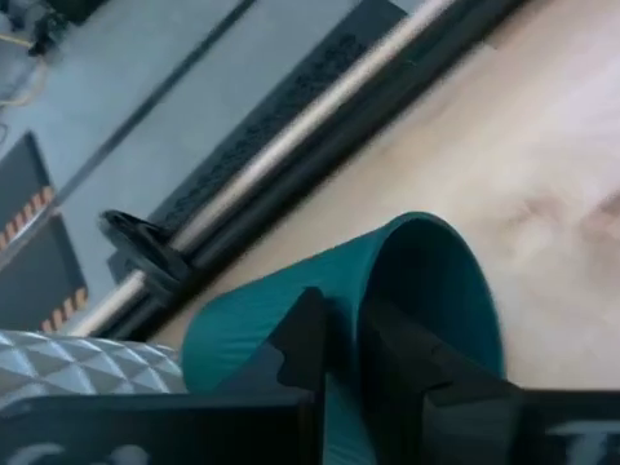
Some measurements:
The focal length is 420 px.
the spot at pixel (160, 379) z distance from camera (mm) = 169
the spot at pixel (487, 204) depth value (mm) = 178
lens-to-spot at pixel (474, 34) distance (mm) = 200
the spot at pixel (411, 200) camera depth (mm) = 192
closest between the spot at pixel (310, 380) and the spot at pixel (96, 196) = spot at pixel (310, 380)
